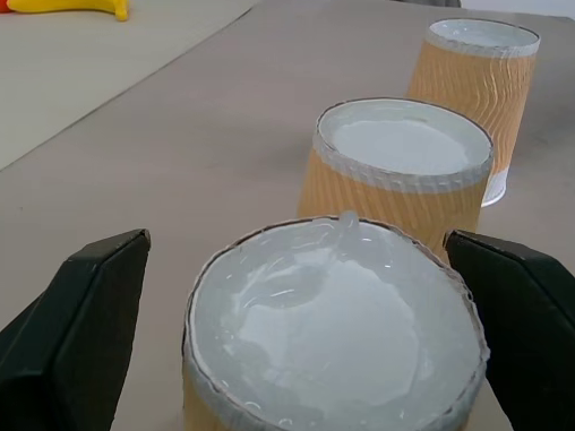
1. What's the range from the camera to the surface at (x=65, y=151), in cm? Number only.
26.6
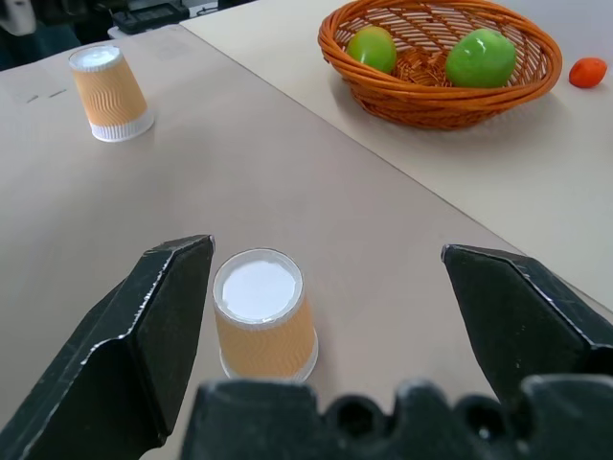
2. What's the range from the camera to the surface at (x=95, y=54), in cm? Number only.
38.5
